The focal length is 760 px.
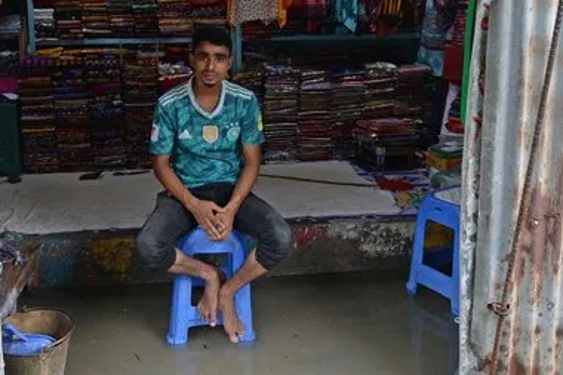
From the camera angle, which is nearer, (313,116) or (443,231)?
(443,231)

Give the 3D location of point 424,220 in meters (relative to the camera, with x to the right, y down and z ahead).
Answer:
(0.69, 0.16, 3.76)

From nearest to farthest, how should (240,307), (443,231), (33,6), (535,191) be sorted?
1. (535,191)
2. (240,307)
3. (443,231)
4. (33,6)

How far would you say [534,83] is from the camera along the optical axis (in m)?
2.39

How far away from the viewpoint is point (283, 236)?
3229mm

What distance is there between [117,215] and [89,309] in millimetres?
651

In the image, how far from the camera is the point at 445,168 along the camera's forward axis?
4316mm

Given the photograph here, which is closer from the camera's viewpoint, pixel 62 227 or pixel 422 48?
pixel 62 227

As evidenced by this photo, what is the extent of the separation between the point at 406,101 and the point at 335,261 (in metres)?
2.06

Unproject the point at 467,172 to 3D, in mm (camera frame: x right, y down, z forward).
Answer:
(596, -49, 2504)

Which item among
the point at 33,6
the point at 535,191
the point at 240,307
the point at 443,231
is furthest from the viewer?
the point at 33,6

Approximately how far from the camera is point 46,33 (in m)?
5.42

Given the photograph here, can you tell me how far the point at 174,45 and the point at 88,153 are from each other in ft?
3.42

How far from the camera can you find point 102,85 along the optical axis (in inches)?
217

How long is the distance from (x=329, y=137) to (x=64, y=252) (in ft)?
8.17

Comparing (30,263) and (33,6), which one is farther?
(33,6)

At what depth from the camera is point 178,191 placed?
3.25 metres

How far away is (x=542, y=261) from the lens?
8.29ft

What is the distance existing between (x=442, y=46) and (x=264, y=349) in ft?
9.09

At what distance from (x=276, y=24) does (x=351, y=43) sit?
2.38 ft

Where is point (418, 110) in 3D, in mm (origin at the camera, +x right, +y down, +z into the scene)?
(1023, -580, 5786)

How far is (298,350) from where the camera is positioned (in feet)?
10.6

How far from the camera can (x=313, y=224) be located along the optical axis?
13.3 ft
